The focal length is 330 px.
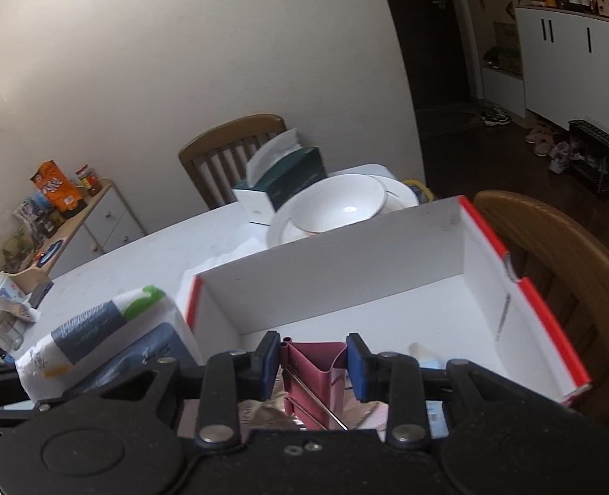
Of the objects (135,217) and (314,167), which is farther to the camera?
(135,217)

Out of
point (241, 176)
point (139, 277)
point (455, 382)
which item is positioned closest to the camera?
point (455, 382)

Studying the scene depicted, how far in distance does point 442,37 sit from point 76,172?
111.50 inches

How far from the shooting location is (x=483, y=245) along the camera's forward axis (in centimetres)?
24.9

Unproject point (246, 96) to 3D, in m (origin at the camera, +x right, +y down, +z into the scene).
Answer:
(-0.215, -0.560, 1.107)

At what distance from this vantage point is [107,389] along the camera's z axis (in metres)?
0.07

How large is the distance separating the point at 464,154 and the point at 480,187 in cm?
43.1

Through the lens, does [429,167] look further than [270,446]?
Yes

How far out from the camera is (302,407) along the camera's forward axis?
0.436ft

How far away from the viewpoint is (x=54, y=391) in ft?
0.43

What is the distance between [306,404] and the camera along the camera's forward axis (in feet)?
0.43

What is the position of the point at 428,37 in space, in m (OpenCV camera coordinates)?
(1.029, -1.802, 2.221)

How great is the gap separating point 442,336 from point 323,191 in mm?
227

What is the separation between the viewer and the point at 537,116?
5.970 ft

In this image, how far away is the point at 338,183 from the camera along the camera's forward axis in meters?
0.41

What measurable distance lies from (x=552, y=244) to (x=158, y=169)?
4.385 ft

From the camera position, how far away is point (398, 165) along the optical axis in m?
1.33

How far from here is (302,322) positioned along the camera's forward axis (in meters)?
0.37

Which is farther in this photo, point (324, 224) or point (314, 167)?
point (314, 167)

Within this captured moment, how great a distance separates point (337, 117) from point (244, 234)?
0.82 m

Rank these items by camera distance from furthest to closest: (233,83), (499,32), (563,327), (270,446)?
(499,32)
(233,83)
(563,327)
(270,446)

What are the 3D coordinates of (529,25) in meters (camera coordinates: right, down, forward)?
(1.428, -1.474, 1.361)

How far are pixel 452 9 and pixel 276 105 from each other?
2.24 m
